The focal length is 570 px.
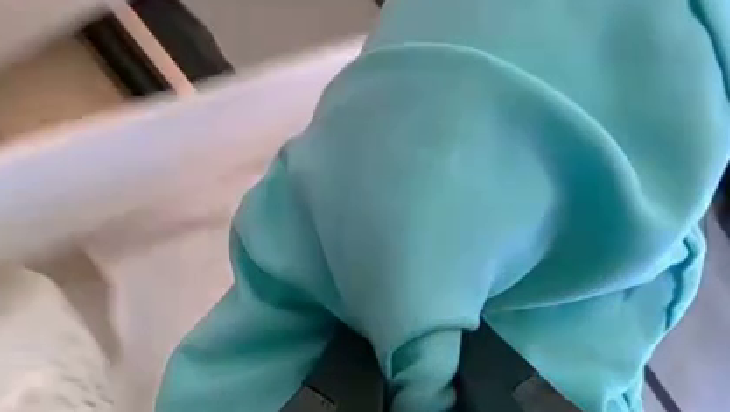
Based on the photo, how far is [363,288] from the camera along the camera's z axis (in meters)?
0.09

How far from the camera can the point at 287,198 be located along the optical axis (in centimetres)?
10.3

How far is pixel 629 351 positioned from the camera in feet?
0.38

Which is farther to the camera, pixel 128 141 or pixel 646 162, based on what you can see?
pixel 128 141

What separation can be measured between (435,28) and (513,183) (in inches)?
1.26

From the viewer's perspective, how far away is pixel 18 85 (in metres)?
0.38

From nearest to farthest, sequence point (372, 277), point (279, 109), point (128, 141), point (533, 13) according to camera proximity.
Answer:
point (372, 277) → point (533, 13) → point (128, 141) → point (279, 109)

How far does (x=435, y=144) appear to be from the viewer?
0.09 meters

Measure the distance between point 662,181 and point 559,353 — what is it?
0.04 metres

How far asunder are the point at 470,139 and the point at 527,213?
16 millimetres

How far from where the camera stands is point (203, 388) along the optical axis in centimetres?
10.0

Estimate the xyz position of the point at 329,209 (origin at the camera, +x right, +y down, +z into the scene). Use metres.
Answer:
(-0.006, 0.001, 0.095)

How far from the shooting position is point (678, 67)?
0.11 m

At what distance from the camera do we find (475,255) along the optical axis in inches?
3.49

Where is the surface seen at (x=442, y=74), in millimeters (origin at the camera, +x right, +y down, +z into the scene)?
(13, -22, 96)

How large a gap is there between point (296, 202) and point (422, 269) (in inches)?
1.12

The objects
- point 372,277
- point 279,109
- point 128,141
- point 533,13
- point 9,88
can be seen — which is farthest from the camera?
point 9,88

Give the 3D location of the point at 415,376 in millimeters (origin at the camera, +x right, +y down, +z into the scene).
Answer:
(7, 24, 79)

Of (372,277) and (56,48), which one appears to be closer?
(372,277)

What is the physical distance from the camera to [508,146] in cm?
9.6

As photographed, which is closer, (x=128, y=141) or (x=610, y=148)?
(x=610, y=148)
